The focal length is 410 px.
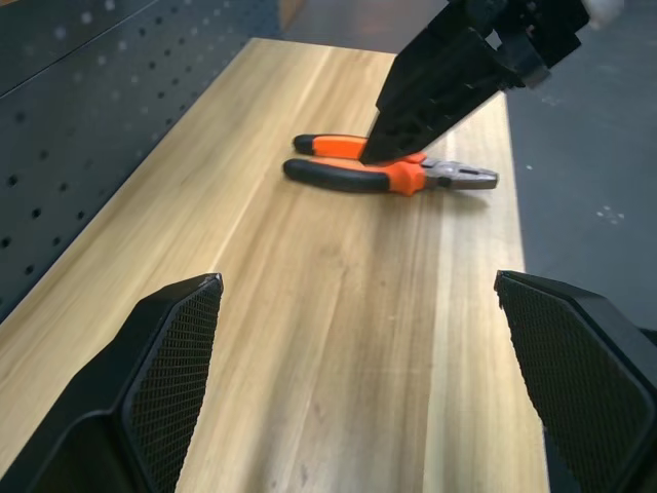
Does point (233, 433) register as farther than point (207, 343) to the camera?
Yes

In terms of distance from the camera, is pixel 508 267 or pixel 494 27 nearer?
pixel 494 27

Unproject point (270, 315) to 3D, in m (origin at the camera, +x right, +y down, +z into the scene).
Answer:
(-0.032, 0.037, 0.222)

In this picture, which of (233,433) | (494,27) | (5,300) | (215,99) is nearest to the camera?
(494,27)

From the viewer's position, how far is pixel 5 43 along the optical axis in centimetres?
19.0

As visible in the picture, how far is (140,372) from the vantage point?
6.3 cm

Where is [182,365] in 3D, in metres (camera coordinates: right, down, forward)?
(-0.028, 0.022, 0.077)

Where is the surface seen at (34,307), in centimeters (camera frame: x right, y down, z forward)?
(-16.5, 3.3, 22.2)

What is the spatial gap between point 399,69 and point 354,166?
0.09m

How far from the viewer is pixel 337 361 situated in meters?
0.21

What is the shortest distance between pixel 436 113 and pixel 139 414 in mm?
159

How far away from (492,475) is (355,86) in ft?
1.13

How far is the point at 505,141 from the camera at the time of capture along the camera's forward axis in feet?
1.11

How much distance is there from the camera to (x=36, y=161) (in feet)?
0.71

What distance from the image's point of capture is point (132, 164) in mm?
298

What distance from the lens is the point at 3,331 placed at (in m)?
0.21

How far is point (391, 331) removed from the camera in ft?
0.71

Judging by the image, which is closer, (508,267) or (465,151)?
(508,267)

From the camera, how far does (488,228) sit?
0.27 metres

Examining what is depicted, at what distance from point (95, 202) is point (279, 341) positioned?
0.532 feet

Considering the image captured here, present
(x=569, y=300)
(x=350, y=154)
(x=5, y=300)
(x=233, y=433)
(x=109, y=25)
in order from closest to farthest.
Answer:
1. (x=569, y=300)
2. (x=233, y=433)
3. (x=5, y=300)
4. (x=109, y=25)
5. (x=350, y=154)

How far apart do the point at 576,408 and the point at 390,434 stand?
0.413 feet
